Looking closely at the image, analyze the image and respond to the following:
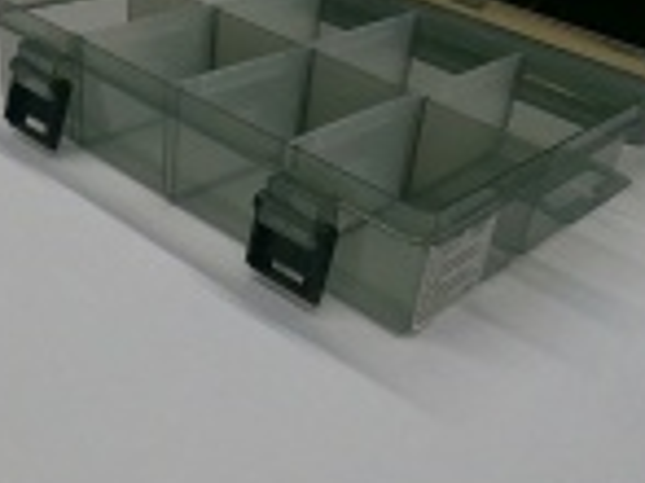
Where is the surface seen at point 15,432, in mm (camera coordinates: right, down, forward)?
(-72, 45, 218)

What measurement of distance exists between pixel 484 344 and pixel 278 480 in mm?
83

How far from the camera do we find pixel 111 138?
324mm

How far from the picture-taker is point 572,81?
1.141 ft

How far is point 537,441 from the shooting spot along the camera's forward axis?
9.44 inches

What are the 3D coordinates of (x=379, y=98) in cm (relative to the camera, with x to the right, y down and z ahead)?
(1.9, -4.7, 32.3)

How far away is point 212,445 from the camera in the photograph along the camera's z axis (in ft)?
0.730

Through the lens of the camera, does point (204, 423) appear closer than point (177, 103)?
Yes

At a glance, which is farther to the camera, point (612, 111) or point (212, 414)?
point (612, 111)

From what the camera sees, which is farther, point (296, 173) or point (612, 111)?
point (612, 111)

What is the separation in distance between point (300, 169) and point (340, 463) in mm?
83

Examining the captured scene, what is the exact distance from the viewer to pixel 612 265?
318 mm

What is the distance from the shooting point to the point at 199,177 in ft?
0.982

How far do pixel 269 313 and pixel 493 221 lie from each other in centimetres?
6.8

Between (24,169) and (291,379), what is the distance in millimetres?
134

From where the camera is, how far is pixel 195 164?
0.299 m

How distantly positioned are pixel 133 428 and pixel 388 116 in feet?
0.429

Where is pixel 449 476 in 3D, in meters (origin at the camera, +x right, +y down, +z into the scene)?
(0.030, 0.056, 0.224)

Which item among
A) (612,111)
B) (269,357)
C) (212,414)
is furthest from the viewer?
(612,111)

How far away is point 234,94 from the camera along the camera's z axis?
31.5 centimetres

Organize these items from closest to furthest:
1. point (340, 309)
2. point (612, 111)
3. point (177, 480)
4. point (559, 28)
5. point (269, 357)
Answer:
1. point (177, 480)
2. point (269, 357)
3. point (340, 309)
4. point (612, 111)
5. point (559, 28)

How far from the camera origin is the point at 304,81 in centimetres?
33.9

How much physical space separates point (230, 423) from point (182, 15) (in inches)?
6.88
